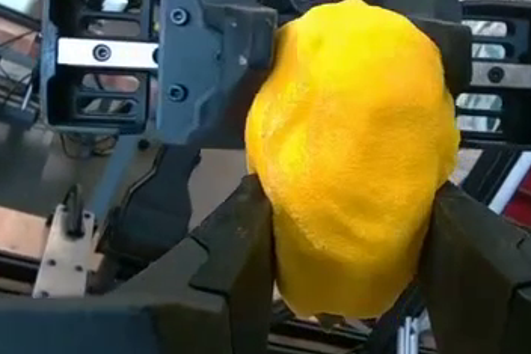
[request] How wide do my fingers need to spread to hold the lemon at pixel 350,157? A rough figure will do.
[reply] 4 centimetres
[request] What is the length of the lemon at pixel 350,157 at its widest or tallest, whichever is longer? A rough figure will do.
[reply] 6 centimetres
